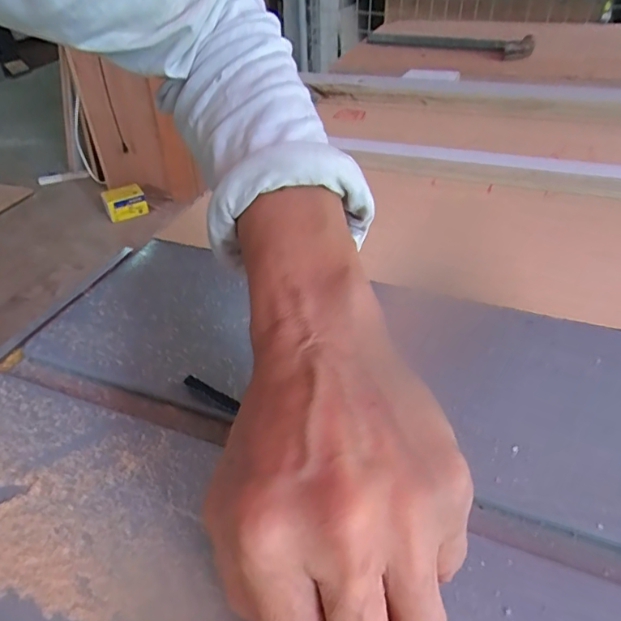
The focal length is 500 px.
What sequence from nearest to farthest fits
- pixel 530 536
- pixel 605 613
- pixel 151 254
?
pixel 605 613 → pixel 530 536 → pixel 151 254

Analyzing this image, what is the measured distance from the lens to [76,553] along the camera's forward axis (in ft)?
0.765

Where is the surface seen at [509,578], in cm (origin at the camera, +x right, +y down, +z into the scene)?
(8.6, 11.5, 21.6)

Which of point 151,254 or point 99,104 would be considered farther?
point 99,104

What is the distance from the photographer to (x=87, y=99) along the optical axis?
1.901 m

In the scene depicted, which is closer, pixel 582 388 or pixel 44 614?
pixel 44 614

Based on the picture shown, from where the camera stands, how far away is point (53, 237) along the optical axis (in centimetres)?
193.1

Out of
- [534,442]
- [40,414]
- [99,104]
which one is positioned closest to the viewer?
[534,442]

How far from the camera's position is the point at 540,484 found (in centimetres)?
25.1

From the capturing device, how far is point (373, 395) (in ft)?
0.570

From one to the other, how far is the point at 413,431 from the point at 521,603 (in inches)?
4.18

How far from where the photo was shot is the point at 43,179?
226.2 cm

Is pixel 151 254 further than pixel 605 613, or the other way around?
pixel 151 254

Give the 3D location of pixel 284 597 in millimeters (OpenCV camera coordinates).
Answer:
(-7, 83, 146)

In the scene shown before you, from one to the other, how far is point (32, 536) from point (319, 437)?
17.3 centimetres

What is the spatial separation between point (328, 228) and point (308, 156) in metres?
0.036

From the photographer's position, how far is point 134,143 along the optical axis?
196.2 centimetres

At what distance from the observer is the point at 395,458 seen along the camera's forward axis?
15.7cm

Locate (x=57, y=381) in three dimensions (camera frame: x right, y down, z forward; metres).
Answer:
(-0.168, 0.047, 0.334)

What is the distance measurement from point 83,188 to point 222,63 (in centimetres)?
214.9

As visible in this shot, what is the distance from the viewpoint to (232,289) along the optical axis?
38.6 centimetres

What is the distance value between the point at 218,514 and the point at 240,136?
17.8 centimetres

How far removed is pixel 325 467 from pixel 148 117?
2048mm
